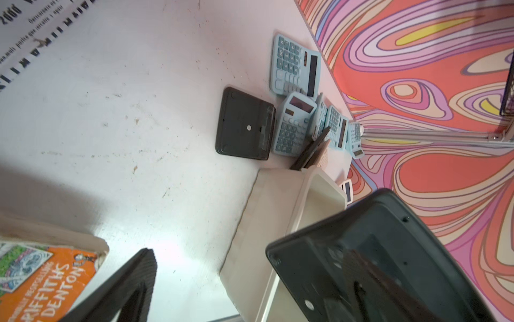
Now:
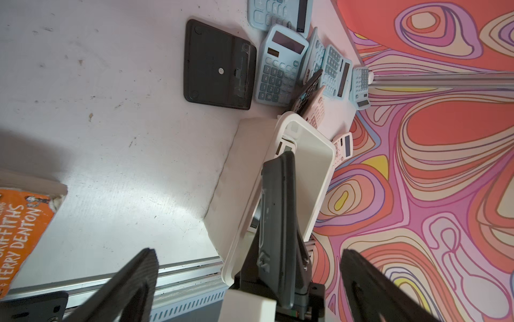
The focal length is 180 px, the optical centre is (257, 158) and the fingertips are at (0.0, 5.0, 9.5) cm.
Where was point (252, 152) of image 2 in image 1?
[275, 201]
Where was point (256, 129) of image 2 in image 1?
[278, 179]
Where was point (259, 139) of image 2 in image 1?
[283, 189]
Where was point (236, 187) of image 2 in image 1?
[261, 238]
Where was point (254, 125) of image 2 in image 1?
[275, 175]
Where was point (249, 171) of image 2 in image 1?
[276, 221]
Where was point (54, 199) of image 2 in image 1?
[100, 256]
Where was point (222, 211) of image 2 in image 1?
[244, 263]
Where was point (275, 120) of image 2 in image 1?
[300, 173]
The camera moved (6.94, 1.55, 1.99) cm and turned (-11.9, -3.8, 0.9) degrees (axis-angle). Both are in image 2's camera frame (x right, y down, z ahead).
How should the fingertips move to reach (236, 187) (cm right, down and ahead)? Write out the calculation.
Same point in image 1: (261, 238)
Lens distortion: small
Without the rotation = (261, 238) rotated by (11.9, 3.8, -0.9) degrees = (273, 197)
Shift in x = 273 - 236 = 37 px
Pixels from centre = 273 - 257 = 16 px
Depth = (focal length * move right - pixels from centre * move ahead) / shift = (180 * 6.94 - 16 * 1.99) / 37 = (1249.2 - 31.84) / 37 = 1217.36 / 37 = 32.9 cm
Right of the camera: about -3.9 cm
Down from the camera: about 5.0 cm
Offset = (right, down, depth) - fingertips = (-3.9, 5.0, 32.9) - (0.0, 5.0, 9.5) = (-3.9, 0.0, 23.4) cm
Between the fingers? no
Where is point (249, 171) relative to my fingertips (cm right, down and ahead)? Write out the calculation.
Same point in image 1: (276, 221)
Lens distortion: small
Without the rotation = (276, 221) rotated by (11.9, 3.8, -0.9) degrees = (288, 181)
Shift in x = 288 - 249 = 39 px
Pixels from centre = 288 - 257 = 31 px
Depth = (focal length * move right - pixels from centre * move ahead) / shift = (180 * 6.94 - 31 * 1.99) / 39 = (1249.2 - 61.69) / 39 = 1187.51 / 39 = 30.4 cm
Right of the camera: about -1.5 cm
Down from the camera: about 2.0 cm
Offset = (right, down, depth) - fingertips = (-1.5, 2.0, 30.4) - (0.0, 5.0, 9.5) = (-1.5, -3.0, 20.9) cm
Between the fingers? no
